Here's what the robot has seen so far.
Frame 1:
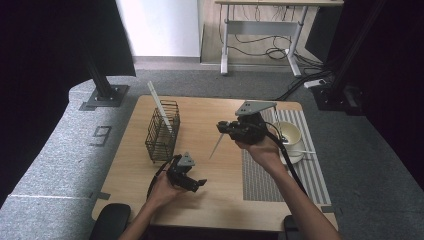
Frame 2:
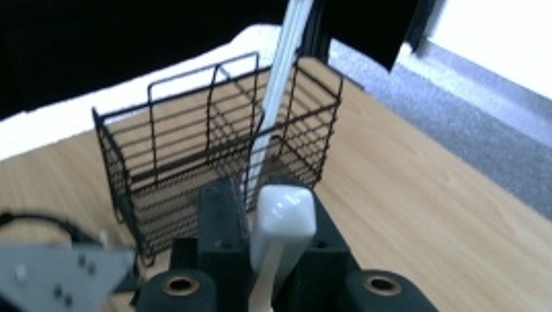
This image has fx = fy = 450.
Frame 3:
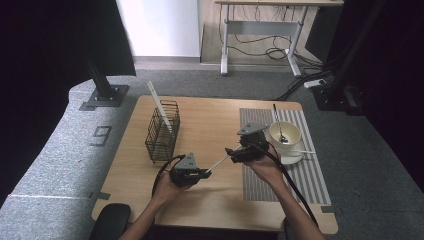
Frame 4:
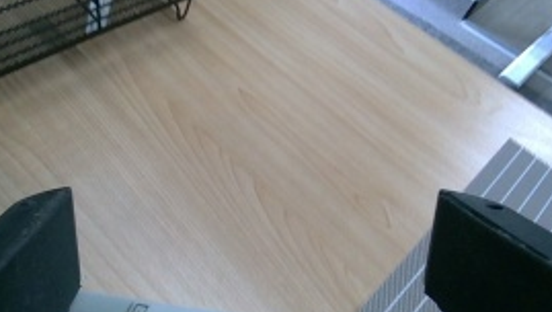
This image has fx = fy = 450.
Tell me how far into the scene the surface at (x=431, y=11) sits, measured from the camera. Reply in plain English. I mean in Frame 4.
The camera is 1.71m from the surface at (x=431, y=11).

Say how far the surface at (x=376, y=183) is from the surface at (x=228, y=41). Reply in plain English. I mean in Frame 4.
My estimate is 0.18m.

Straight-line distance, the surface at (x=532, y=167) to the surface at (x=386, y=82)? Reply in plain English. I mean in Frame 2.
Approximately 0.59m.

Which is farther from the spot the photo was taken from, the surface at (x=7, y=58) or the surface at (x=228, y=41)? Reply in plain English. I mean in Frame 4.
I think the surface at (x=228, y=41).

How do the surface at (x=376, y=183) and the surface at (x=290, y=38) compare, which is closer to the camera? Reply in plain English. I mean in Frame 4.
The surface at (x=376, y=183) sits closer.

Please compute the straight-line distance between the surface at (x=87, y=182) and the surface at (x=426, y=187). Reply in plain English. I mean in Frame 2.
About 0.38m, straight-line.

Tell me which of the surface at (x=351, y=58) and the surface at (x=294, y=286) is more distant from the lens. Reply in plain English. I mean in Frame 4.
My answer is the surface at (x=351, y=58).

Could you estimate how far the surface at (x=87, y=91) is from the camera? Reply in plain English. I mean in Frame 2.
It's 1.35m away.

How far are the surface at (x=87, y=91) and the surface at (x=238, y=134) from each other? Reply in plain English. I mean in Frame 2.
Just about 0.97m.

